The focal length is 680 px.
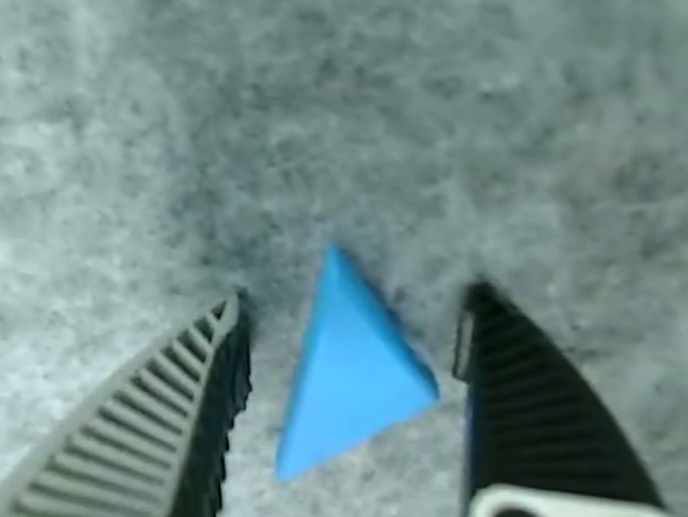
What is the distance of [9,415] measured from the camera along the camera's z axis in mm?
125

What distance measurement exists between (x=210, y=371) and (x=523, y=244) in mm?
54

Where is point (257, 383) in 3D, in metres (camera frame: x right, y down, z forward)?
(-0.016, 0.023, 0.126)

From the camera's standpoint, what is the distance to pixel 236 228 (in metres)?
0.11

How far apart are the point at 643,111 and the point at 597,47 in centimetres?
1.3

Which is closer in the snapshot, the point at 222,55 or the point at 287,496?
the point at 222,55

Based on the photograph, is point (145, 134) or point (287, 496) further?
point (287, 496)

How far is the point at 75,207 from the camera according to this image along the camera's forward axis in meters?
0.10

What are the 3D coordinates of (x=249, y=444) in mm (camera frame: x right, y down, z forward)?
(-18, 36, 135)

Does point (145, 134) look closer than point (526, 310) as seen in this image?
Yes

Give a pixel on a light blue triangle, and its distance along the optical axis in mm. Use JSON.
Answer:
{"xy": [351, 374], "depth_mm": 117}

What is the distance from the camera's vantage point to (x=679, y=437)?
0.14 metres

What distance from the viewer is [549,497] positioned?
0.261ft

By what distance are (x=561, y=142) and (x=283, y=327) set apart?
0.06 m

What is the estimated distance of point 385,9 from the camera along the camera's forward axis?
0.09 m

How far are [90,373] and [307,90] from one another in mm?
64

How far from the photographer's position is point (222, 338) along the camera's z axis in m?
0.11

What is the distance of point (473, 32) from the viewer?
0.09 m
